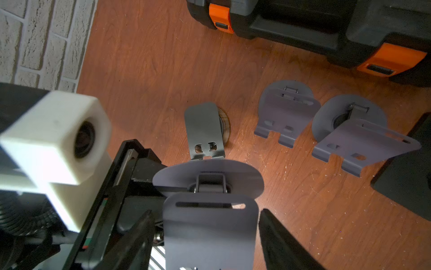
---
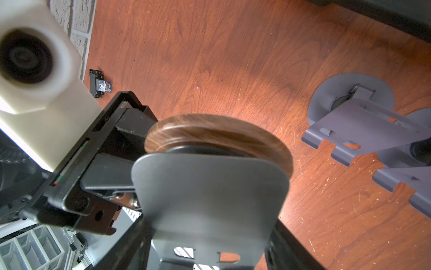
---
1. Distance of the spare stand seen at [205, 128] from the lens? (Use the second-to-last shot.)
28.2 cm
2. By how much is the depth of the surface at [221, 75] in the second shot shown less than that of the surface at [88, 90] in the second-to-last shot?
18.5 cm
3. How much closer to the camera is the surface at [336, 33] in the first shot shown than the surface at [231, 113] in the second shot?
8.2 cm
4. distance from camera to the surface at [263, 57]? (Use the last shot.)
23.2 cm
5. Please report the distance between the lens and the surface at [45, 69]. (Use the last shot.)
6.1 cm
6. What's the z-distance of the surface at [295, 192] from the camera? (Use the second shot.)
24.2 cm
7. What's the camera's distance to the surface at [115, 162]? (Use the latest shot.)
9.1 cm
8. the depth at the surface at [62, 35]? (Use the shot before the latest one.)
45.4 cm
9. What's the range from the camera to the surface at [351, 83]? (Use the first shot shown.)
22.3 cm
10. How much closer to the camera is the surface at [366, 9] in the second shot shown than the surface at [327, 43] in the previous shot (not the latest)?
4.2 cm
